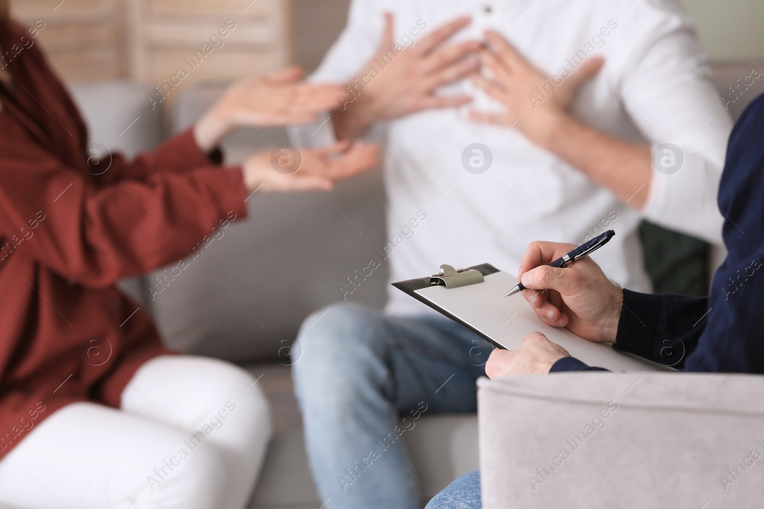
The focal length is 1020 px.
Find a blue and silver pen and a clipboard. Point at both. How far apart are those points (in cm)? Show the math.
Blue and silver pen: pixel (574, 255), depth ~ 100.3 cm
Clipboard: pixel (510, 316), depth ~ 99.6 cm
Offset across the image ~ 8.7 cm
Depth offset = 100.3 - 99.6 = 0.7 cm
Straight-line distance = sqrt(offset across the image**2 + depth offset**2) = sqrt(8.7**2 + 0.7**2) = 8.7 cm
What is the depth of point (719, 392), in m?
0.78
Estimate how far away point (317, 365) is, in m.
1.45
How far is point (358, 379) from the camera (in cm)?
143.6
